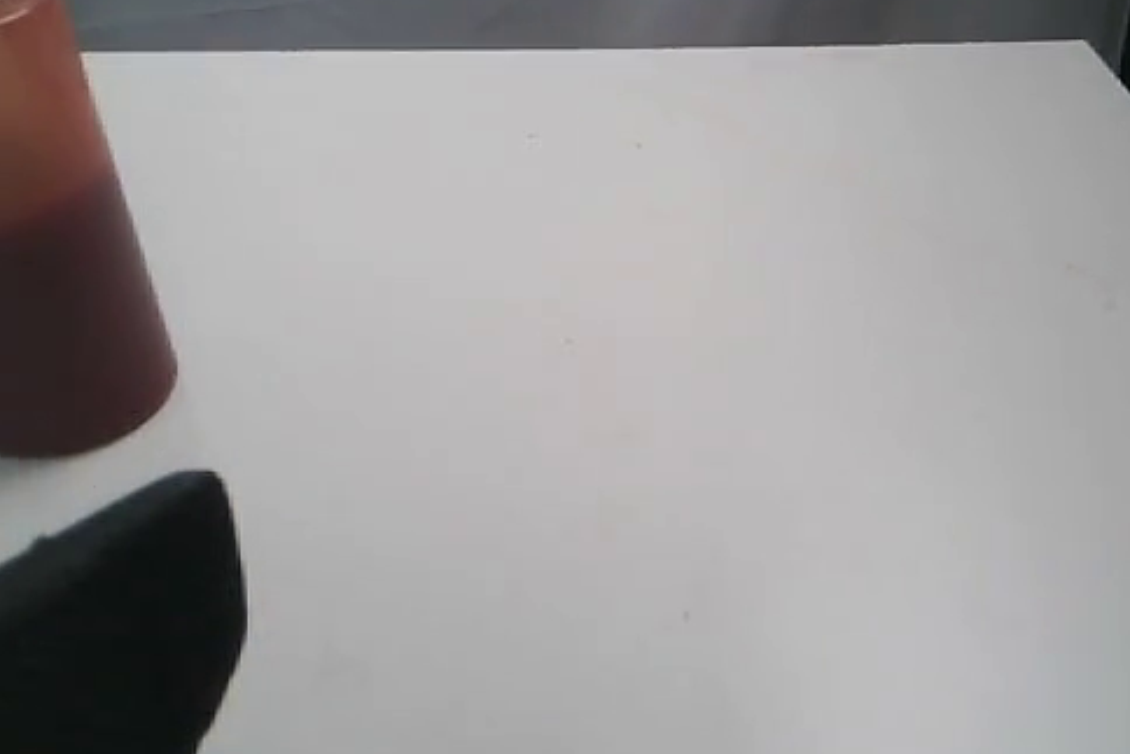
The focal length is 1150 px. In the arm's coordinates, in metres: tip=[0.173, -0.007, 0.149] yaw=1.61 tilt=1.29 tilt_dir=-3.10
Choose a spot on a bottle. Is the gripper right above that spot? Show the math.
Bottle: at (38, 222)
Spot straight below the gripper: below the image
Gap right in the image ≈ -0.196 m
Gap up in the image ≈ 0.219 m
Image right, in the arm's axes = (cos(yaw), sin(yaw)) = (cos(1.61), sin(1.61)) = (-0.039, 0.999)
Image up, in the arm's axes = (-sin(yaw), cos(yaw)) = (-0.999, -0.039)
Move = gap right · image right + gap up · image up = -0.196 · (-0.039, 0.999) + 0.219 · (-0.999, -0.039) = (-0.211, -0.204) m
New position = tip + move = (0.173, -0.007) + (-0.211, -0.204) = (-0.038, -0.211) m
Length of the move = √((-0.211)² + (-0.204)²) = 0.293 m
Lined up (within 0.02 m)? 0.293 ≥ 0.02, so no
